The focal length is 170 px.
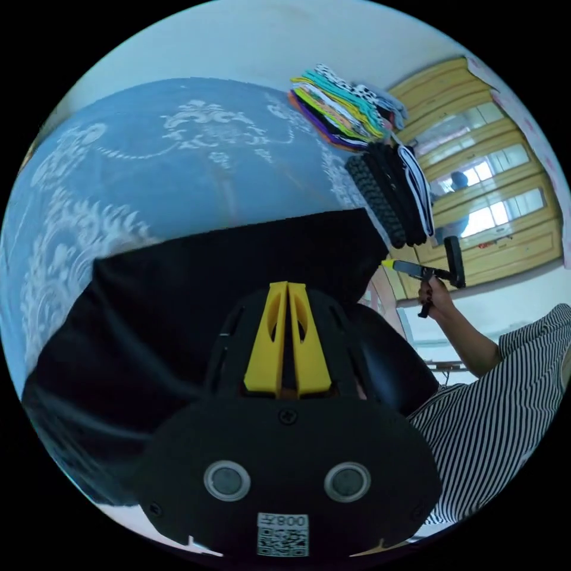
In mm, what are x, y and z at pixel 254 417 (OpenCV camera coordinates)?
(-11, 43, 47)

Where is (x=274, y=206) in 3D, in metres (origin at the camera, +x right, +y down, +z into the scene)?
(-0.035, -0.215, 0.397)

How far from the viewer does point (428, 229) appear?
2.013 ft

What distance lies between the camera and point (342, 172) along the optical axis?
2.143 feet

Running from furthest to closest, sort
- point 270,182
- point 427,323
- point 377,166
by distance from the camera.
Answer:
point 427,323 > point 377,166 > point 270,182

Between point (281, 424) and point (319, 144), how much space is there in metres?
0.957

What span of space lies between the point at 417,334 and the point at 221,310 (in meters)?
2.969

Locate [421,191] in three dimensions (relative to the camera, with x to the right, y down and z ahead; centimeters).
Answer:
(59.7, -44.5, 52.4)

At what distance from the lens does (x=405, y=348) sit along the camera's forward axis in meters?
0.409

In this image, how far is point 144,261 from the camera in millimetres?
209

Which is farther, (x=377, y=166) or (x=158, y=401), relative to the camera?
(x=377, y=166)

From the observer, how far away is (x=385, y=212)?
0.664 meters

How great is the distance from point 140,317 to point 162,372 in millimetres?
92

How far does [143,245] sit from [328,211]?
512 millimetres

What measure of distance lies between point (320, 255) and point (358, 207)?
1.363 ft

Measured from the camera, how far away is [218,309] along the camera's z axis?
267 mm

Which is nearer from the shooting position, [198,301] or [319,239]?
[198,301]

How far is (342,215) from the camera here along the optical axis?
52.8 centimetres

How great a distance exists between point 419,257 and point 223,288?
2.282 metres

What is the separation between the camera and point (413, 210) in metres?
0.595

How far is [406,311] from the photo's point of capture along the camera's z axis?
209.8 cm

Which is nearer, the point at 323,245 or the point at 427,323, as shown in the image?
the point at 323,245

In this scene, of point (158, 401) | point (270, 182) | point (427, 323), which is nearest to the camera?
point (158, 401)
